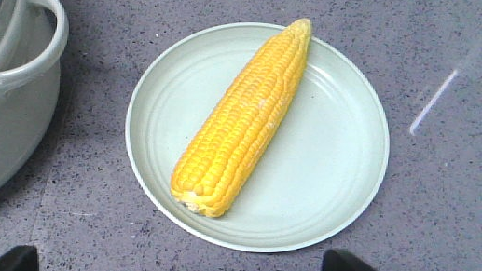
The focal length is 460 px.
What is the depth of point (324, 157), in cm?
35.7
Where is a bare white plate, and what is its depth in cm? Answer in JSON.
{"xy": [317, 176], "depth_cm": 35.1}
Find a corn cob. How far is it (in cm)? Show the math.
Pixel: (212, 171)
Endpoints: (223, 98), (275, 130)
Apparent size = sqrt((275 - 223)^2 + (130 - 98)^2) = 61 px
Actual size: about 4.4 cm
Depth = focal length * actual size / apparent size = 460 * 4.4 / 61 = 33.2 cm
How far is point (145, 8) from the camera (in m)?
0.436
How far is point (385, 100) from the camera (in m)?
0.391
